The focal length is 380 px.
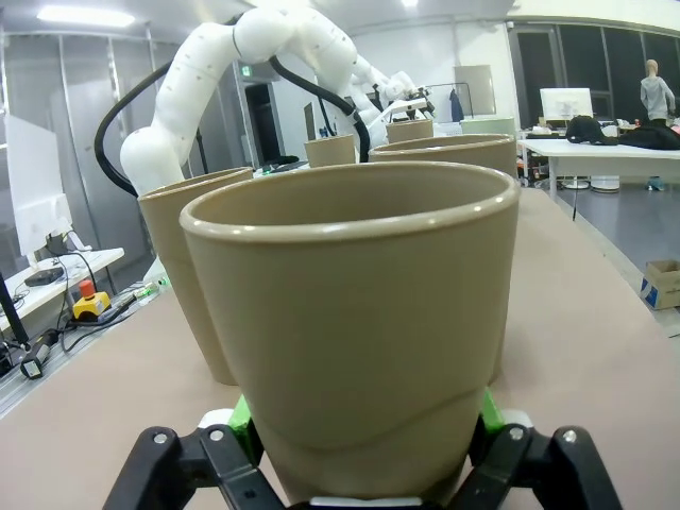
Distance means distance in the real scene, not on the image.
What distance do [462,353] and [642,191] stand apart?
5.427 meters

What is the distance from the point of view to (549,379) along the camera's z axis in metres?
0.225

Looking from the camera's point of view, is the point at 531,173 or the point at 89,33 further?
the point at 531,173

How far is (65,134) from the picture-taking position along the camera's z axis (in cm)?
287.9

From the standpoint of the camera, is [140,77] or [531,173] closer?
[140,77]

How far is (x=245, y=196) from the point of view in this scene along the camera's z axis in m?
0.112

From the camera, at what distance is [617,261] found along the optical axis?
221.5 centimetres

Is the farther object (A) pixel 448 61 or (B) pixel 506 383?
(A) pixel 448 61

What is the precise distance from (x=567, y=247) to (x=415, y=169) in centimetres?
40.6

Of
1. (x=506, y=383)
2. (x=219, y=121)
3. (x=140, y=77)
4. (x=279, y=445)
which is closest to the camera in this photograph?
(x=279, y=445)

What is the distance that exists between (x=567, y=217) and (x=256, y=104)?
22.120 feet

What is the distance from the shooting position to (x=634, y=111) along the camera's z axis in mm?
4462

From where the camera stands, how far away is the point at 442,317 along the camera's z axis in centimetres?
6.6

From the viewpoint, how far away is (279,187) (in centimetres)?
12.0

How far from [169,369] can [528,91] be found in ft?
21.413

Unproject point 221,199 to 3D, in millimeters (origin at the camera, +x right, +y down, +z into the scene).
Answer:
(-34, -20, 104)

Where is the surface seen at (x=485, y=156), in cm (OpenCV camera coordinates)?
(7.1, -5.5, 17.3)

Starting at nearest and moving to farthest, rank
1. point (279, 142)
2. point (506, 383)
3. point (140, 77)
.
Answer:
1. point (506, 383)
2. point (140, 77)
3. point (279, 142)

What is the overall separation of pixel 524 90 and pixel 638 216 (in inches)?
127.19

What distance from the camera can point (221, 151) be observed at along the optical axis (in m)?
5.357

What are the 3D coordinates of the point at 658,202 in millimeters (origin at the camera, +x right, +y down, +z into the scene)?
(3662, -760, 3274)

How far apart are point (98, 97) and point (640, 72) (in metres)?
7.511

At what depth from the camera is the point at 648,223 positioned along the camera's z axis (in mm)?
2743
